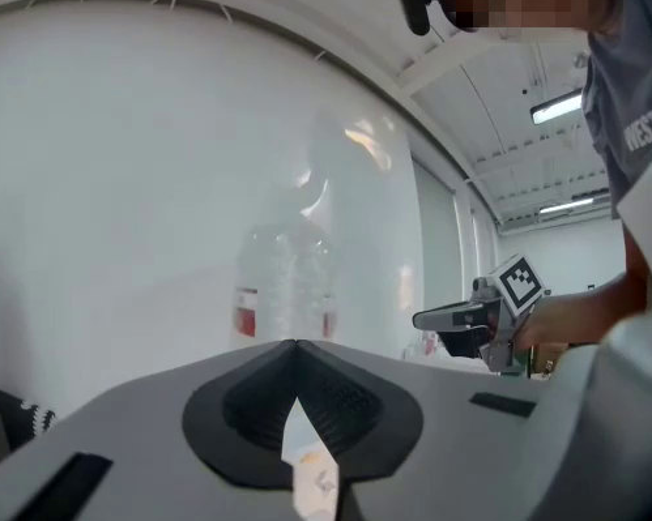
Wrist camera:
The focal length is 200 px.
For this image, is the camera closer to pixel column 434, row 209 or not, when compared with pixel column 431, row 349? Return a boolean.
False

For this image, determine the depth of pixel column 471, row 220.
2160 mm

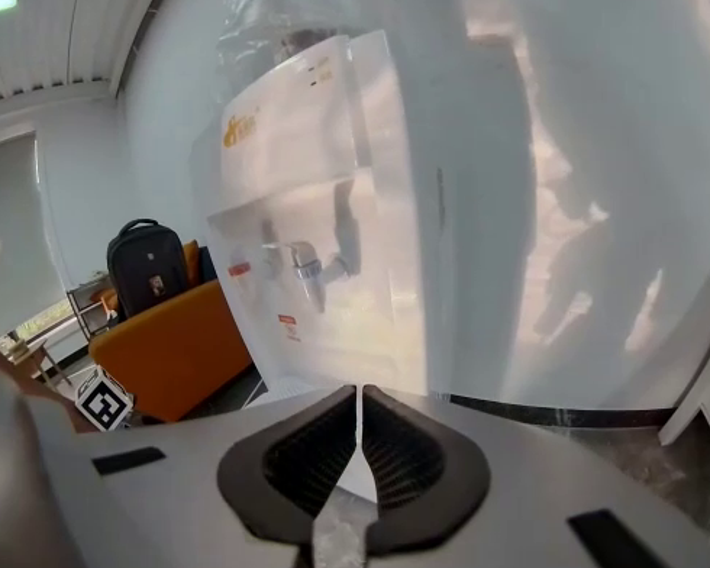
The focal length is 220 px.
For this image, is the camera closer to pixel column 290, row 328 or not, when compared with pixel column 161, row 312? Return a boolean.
True

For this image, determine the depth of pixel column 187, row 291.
625 mm

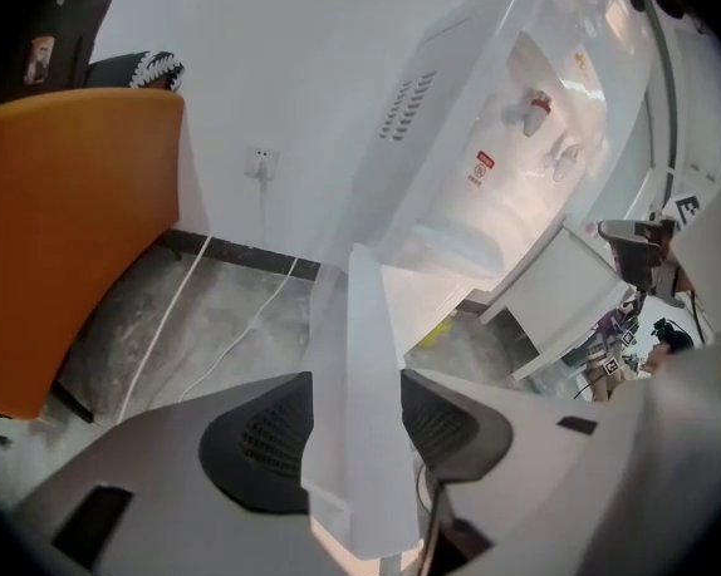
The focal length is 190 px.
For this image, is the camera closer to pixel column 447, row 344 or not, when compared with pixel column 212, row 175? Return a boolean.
False

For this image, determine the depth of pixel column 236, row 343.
541 mm

